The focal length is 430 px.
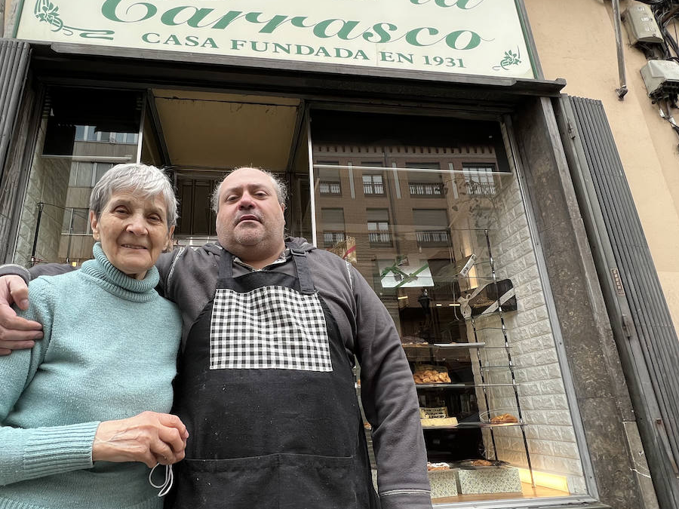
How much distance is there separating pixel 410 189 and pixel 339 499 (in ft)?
9.77

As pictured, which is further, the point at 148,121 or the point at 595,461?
the point at 148,121

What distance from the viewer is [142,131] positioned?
120 inches

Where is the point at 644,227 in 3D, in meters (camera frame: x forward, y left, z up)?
(3.60, -2.27, 0.18)

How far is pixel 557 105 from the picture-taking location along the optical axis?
139 inches

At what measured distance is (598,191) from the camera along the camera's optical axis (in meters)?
3.30

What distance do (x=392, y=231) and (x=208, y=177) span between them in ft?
6.49

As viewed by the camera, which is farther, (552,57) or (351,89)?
(552,57)

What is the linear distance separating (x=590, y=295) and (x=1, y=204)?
3.61 m

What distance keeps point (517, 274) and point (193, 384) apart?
9.65ft

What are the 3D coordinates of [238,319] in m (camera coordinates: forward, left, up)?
(1.34, 0.33, -0.21)

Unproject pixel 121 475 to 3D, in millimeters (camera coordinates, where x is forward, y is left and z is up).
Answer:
(1003, 551, -560)

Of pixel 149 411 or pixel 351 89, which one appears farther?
pixel 351 89

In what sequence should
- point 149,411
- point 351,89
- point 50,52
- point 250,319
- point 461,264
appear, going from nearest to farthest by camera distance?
1. point 149,411
2. point 250,319
3. point 50,52
4. point 351,89
5. point 461,264

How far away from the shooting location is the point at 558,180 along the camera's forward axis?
329cm

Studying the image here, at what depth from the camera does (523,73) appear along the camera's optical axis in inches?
142

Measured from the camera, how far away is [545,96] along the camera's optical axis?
11.5ft

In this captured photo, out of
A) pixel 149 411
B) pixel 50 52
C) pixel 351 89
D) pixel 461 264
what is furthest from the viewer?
pixel 461 264

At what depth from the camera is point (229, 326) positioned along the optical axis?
1.31m

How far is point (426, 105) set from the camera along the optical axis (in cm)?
357

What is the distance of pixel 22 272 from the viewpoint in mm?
1103

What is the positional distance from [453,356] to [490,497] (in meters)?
1.06

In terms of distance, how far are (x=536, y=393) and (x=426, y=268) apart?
4.17 feet
